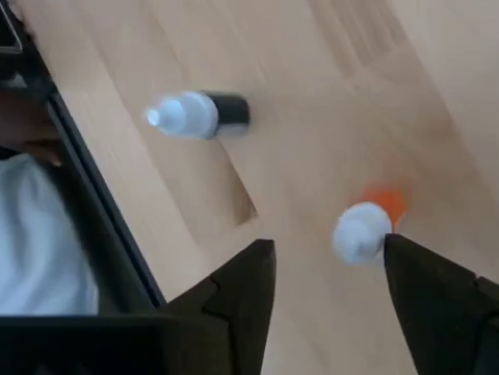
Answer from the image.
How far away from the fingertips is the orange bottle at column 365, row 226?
0.013 m
